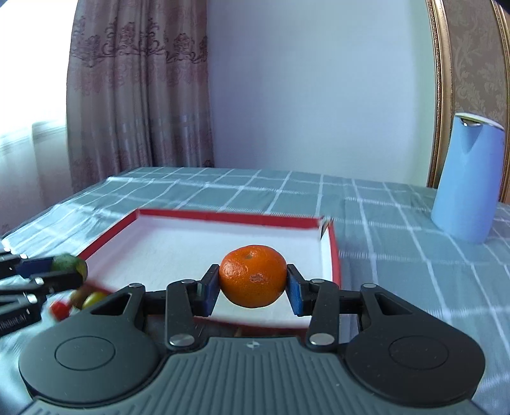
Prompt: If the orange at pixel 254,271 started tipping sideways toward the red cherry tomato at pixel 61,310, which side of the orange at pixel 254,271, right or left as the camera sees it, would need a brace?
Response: left

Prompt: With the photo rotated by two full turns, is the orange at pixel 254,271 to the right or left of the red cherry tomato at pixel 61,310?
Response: right

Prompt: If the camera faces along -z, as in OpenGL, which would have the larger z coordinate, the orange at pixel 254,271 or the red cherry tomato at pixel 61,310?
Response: the orange

